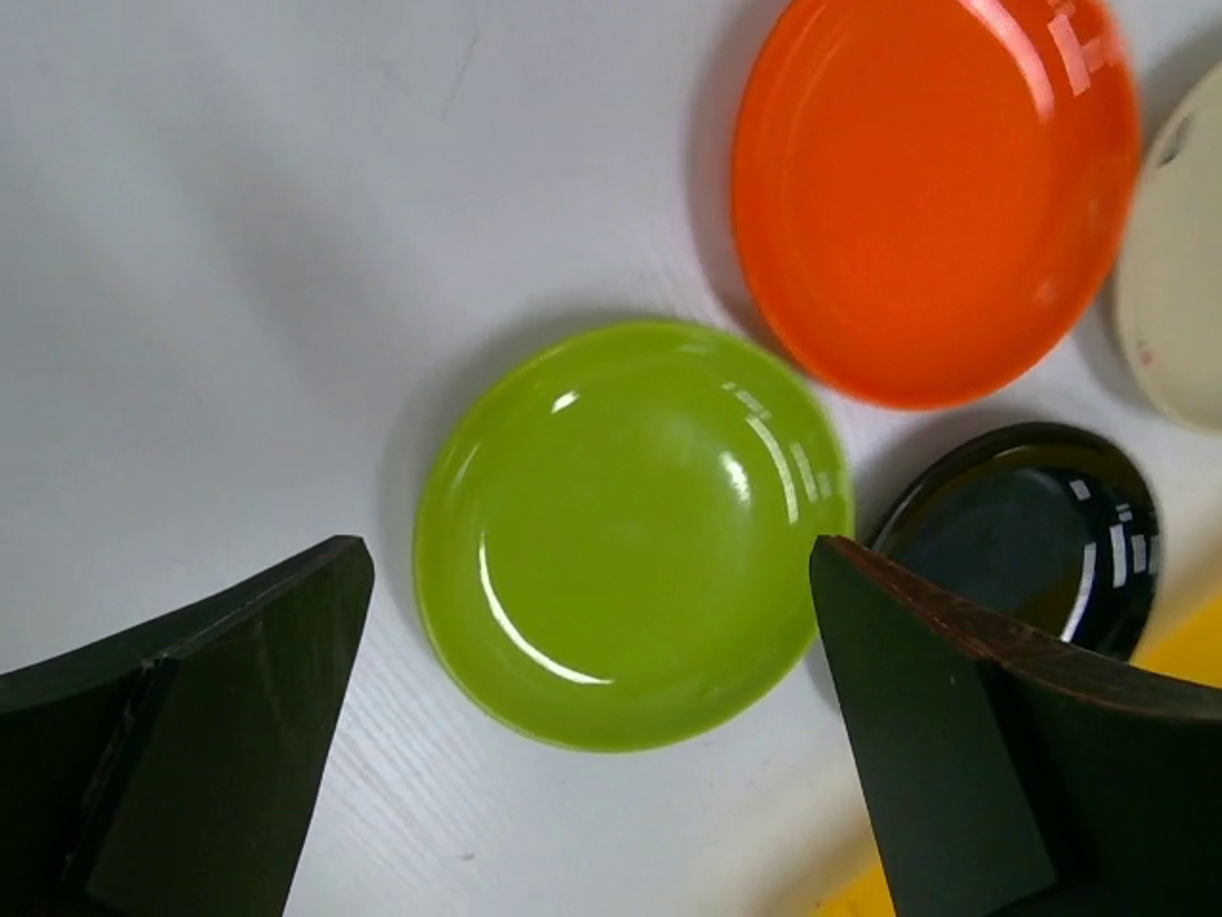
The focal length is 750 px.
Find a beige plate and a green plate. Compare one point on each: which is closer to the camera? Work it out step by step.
Beige plate: pixel (1169, 276), depth ~ 28.8 cm
Green plate: pixel (625, 507), depth ~ 25.5 cm
Compare the depths: 25.5 < 28.8
Closer: green plate
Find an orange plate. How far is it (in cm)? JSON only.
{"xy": [940, 151], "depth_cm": 24.9}
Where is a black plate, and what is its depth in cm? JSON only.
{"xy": [1033, 520], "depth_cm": 29.6}
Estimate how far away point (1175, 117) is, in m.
0.263
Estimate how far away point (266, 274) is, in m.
0.210
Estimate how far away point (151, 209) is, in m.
0.199
